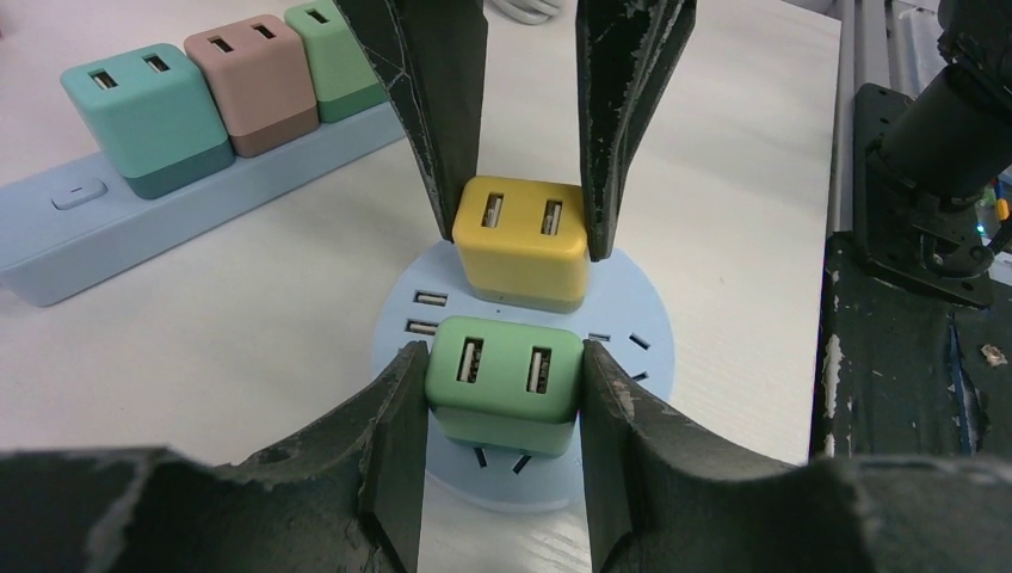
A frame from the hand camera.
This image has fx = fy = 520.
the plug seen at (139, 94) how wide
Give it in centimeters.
4.2 cm
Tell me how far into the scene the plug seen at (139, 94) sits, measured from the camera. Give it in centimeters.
17.8 cm
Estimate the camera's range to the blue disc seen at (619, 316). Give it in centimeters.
18.8 cm
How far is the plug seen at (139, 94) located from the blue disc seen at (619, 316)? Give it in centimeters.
18.6 cm
